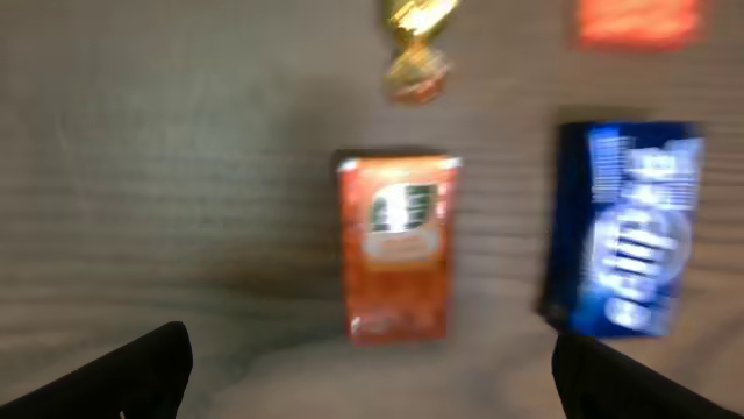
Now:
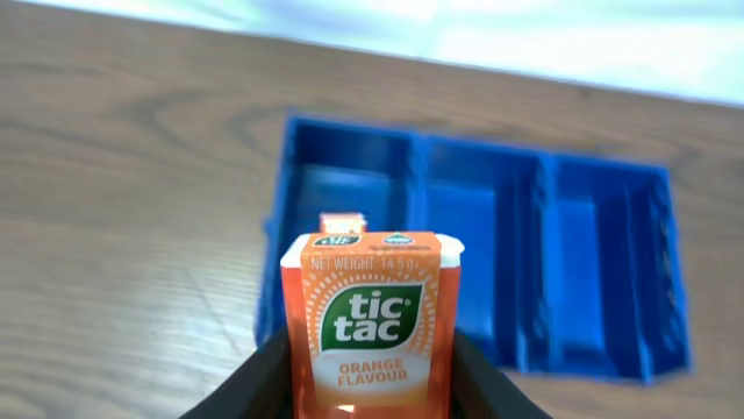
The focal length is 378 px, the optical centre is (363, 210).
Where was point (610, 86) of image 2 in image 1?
out of view
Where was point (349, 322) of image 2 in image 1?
moved
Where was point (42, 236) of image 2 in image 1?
out of view
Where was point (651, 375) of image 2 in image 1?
out of view
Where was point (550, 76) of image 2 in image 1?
out of view
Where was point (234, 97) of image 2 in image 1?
out of view
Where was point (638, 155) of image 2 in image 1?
out of view
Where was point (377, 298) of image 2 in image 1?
moved
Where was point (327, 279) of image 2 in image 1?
moved
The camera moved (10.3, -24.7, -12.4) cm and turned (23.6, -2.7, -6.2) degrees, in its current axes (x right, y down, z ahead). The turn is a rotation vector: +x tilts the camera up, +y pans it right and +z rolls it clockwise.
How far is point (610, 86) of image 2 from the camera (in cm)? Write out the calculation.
In image 1: out of view, so can't triangulate
Depth ≈ 40.0 cm
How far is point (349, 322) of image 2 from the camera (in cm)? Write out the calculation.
In image 1: it moved, so can't triangulate
Depth ≈ 7.8 cm
